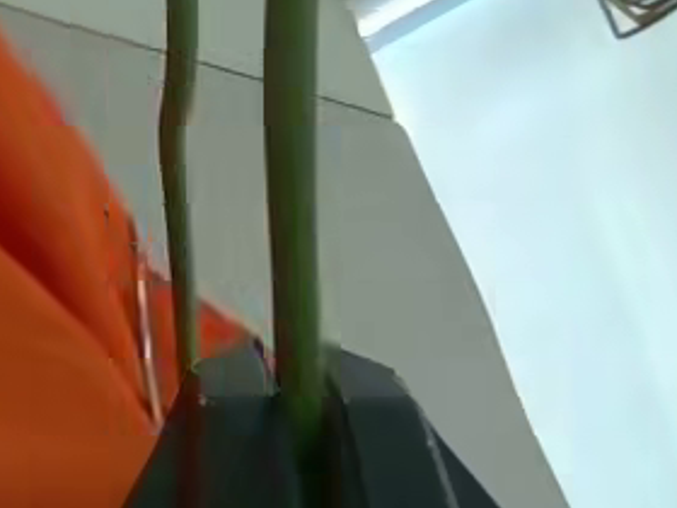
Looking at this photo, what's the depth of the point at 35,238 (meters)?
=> 0.185m
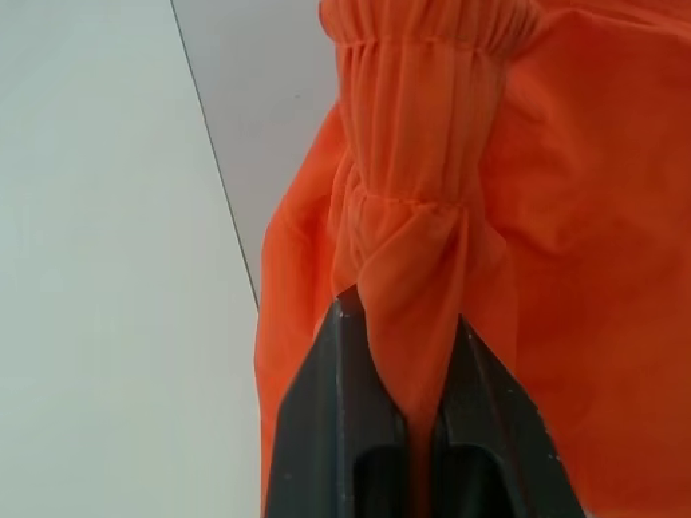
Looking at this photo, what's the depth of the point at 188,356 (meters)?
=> 0.357m
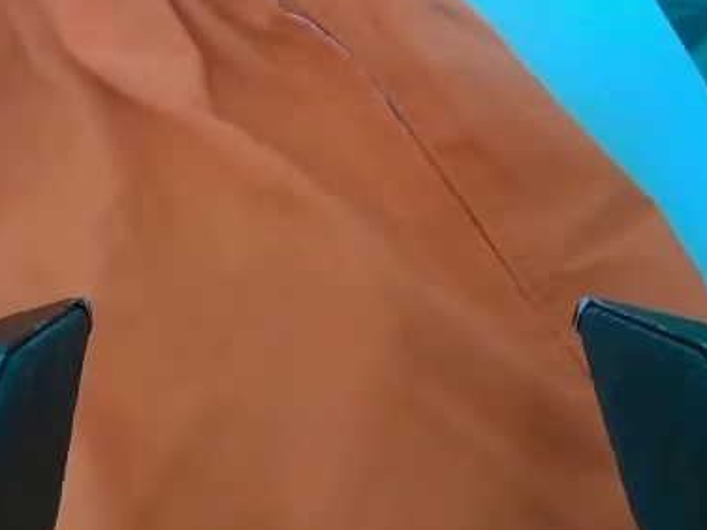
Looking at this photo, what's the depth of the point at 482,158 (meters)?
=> 0.171m
